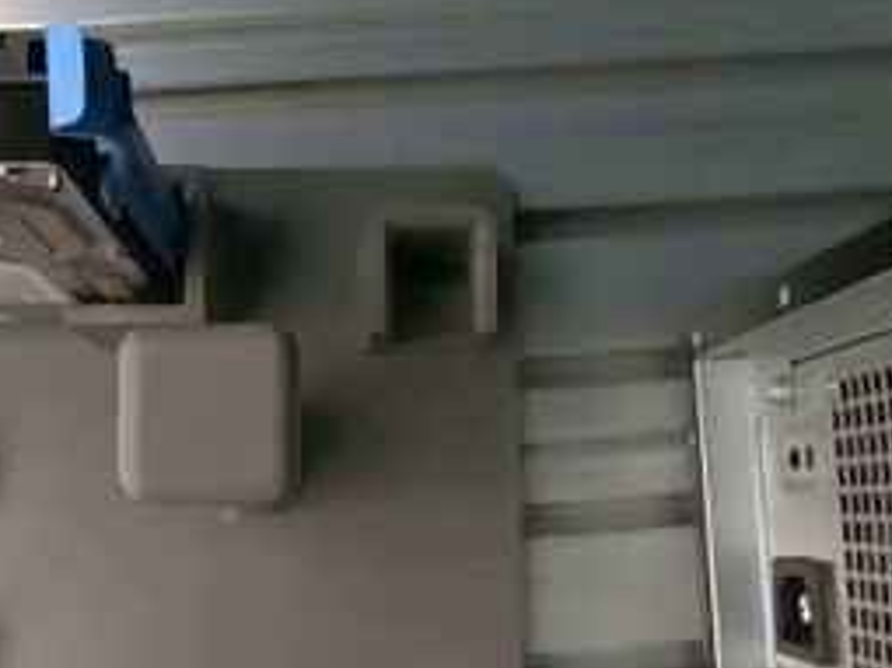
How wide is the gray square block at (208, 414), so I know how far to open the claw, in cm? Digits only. 2.9
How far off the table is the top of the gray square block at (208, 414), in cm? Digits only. 14.5
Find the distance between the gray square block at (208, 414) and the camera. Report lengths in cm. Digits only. 22.4
